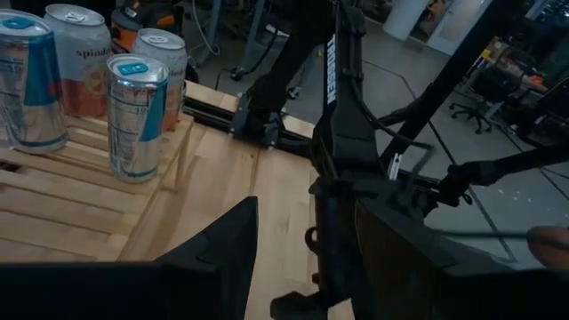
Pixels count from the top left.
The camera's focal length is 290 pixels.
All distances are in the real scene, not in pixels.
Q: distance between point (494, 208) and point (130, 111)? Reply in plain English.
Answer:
Close to 342.6 centimeters.
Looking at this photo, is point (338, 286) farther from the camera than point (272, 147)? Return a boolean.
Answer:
false
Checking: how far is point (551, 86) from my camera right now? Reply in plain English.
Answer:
The depth is 440.6 centimeters.
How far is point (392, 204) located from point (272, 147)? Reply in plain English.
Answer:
About 50.9 centimeters.
